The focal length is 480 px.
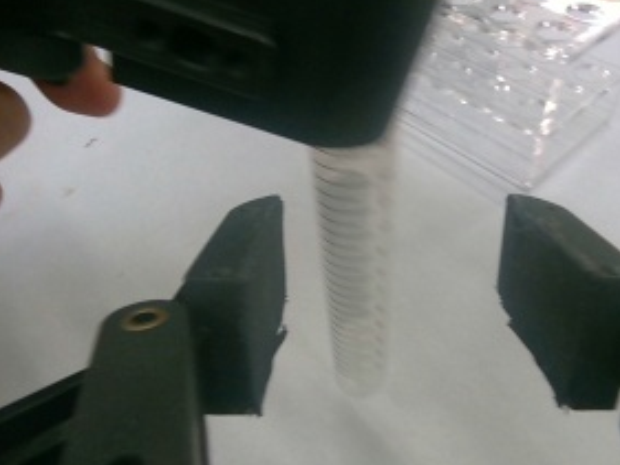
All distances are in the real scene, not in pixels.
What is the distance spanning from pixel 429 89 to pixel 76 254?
0.192 m

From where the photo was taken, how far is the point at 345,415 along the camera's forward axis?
16.5 cm

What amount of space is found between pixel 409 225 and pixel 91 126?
20.2 cm

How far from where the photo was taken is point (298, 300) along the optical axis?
0.656 feet

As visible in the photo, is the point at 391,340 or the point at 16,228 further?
the point at 16,228

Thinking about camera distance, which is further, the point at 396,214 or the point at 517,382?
the point at 396,214

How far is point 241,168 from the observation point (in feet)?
0.857

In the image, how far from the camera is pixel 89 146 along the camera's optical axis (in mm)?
287

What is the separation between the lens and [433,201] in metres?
0.230

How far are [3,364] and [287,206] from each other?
0.132m

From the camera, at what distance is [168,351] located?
0.065 metres

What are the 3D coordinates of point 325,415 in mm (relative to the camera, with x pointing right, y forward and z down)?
(6, 166, 64)

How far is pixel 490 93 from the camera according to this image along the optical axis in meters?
0.219

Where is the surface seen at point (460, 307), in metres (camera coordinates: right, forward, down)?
(0.061, 0.189, 0.030)

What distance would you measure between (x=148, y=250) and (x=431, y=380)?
138 millimetres

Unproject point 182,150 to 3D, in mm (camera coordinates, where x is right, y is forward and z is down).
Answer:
(-70, 276, -45)

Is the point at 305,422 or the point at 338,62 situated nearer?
the point at 338,62

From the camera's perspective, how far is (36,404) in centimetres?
6.8

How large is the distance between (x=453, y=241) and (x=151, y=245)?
13.9cm

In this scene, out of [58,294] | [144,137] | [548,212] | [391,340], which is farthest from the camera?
[144,137]

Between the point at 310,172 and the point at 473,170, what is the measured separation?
8.5 cm

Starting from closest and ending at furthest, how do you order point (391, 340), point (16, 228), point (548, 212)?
point (548, 212)
point (391, 340)
point (16, 228)

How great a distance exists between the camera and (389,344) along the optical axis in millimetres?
181
